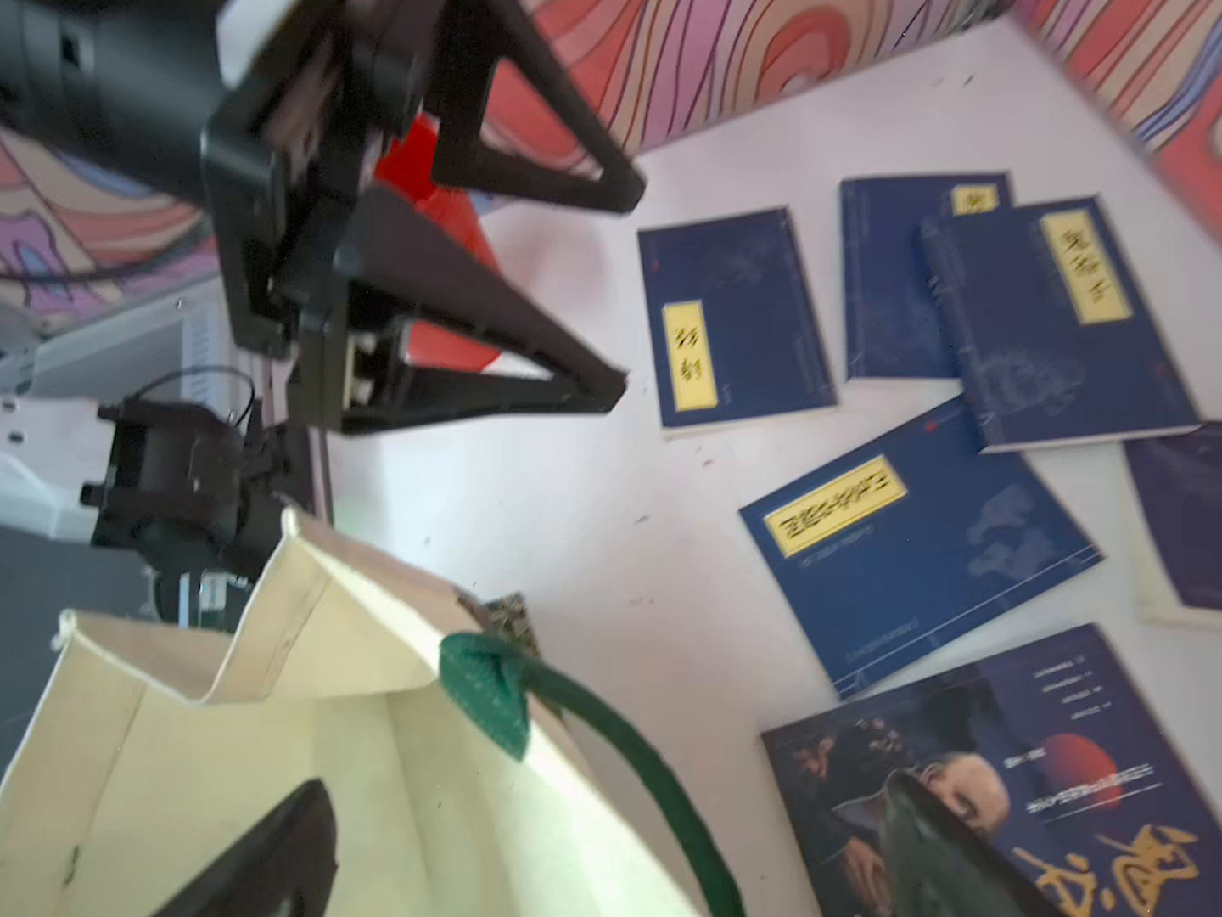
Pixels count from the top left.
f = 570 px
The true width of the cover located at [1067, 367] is 14.8 cm.
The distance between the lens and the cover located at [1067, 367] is 40.8 cm.
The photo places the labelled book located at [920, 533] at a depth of 39.4 cm.
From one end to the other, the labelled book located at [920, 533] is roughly 19.2 cm.
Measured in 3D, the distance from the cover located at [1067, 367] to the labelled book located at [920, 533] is 15.8 cm.
